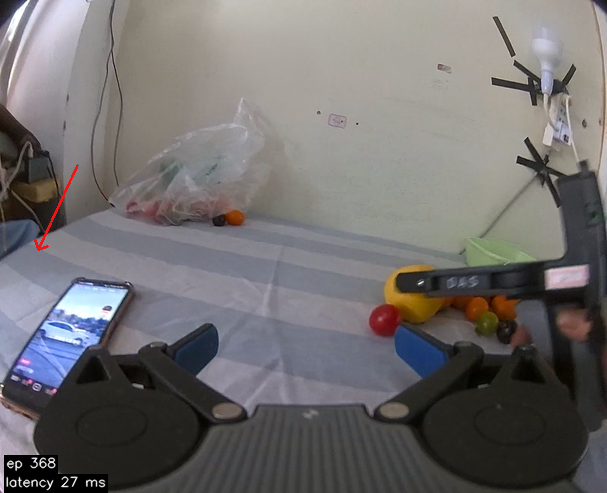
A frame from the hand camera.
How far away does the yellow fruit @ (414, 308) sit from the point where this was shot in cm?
25.6
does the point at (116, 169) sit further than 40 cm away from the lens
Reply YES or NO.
YES
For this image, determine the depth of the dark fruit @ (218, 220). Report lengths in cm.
46.2
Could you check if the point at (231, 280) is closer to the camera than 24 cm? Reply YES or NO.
NO
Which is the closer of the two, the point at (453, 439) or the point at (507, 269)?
point at (453, 439)
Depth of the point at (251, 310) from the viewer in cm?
25.8
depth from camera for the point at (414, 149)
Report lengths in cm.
51.3
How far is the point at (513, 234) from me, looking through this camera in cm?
55.4
